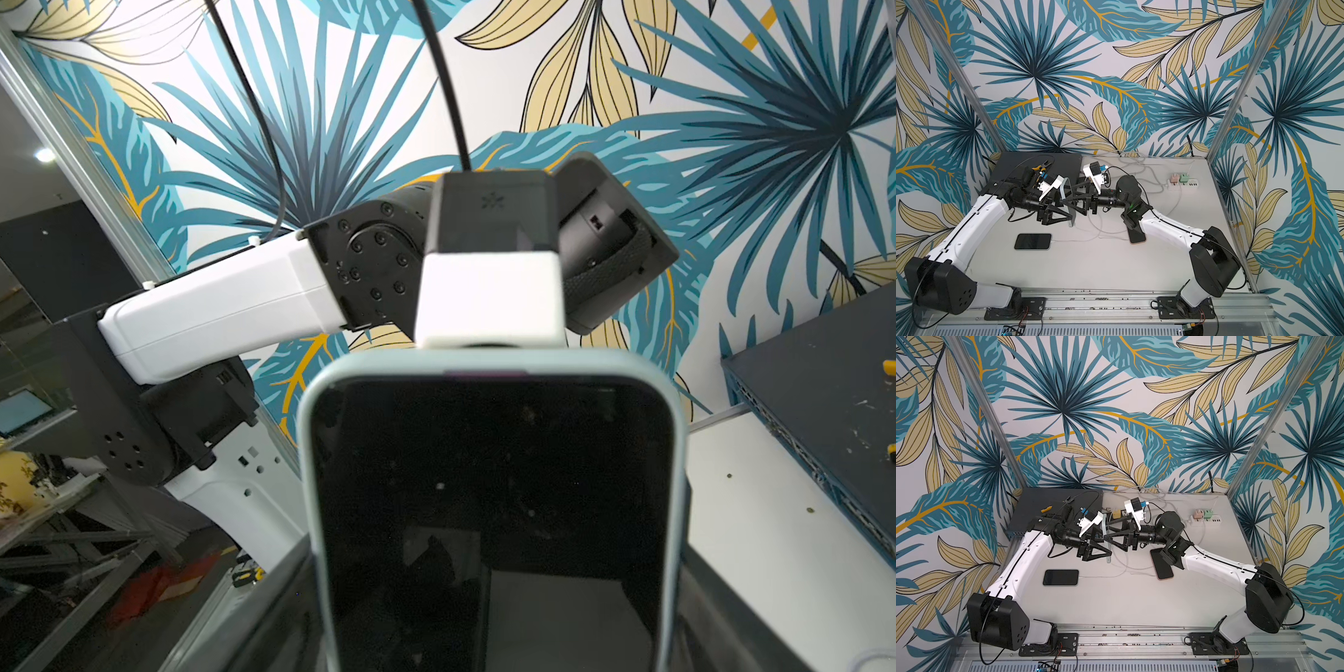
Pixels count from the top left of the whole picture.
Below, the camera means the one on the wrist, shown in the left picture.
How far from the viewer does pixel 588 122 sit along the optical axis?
498 mm

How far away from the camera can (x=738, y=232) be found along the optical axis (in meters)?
0.52

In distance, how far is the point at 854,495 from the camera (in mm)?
332

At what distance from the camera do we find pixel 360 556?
0.09 metres

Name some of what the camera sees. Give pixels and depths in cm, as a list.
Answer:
- phone [490,528]: 8.2 cm

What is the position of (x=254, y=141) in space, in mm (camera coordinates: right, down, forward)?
(-258, -246, 576)

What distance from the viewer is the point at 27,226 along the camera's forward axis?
68.8cm

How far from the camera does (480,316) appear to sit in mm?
77

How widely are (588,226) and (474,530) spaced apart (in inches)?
5.11

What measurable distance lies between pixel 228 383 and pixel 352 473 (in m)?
0.32

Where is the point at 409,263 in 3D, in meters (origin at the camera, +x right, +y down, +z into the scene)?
(-0.016, -0.031, 0.190)

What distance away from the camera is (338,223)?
7.91 inches

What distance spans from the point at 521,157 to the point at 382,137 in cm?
18.4

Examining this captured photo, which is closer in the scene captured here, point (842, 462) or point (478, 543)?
point (478, 543)

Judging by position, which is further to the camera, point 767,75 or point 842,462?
point 767,75

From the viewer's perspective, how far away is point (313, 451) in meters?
0.08

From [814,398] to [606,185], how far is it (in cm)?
45.7

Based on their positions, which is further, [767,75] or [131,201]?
[131,201]
